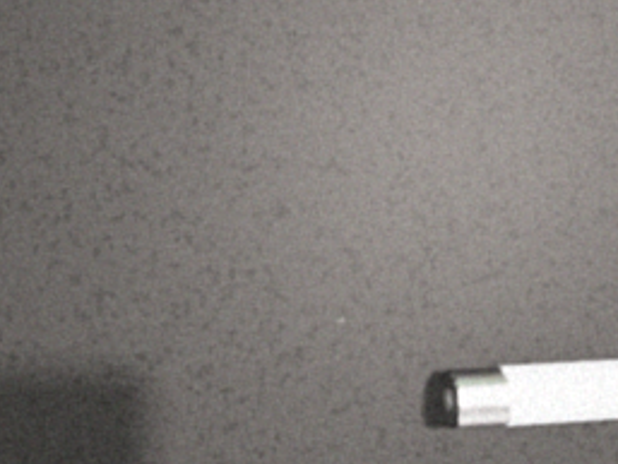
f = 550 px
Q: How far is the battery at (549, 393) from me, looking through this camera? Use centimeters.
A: 16
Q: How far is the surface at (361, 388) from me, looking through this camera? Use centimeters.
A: 17
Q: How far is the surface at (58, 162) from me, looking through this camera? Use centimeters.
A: 17
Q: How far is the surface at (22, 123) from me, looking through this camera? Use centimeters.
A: 17
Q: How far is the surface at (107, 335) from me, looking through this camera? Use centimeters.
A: 17
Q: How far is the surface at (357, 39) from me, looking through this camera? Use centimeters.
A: 18
